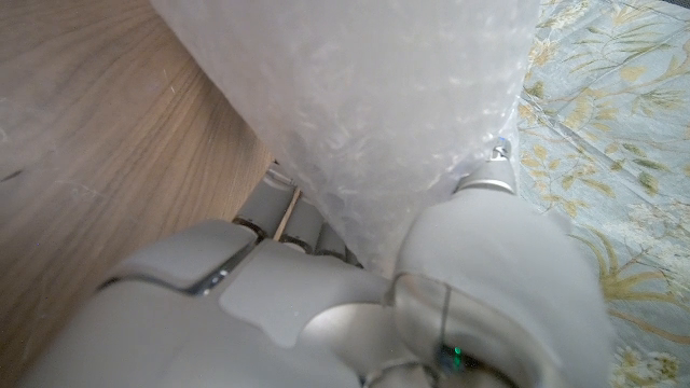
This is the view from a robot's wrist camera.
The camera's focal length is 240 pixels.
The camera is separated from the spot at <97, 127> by 163 mm.
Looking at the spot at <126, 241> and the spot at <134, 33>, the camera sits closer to the spot at <126, 241>.
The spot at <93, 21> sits 192 mm from the camera.
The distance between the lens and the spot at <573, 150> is 491 mm.
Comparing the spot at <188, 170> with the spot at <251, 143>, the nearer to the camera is the spot at <188, 170>.
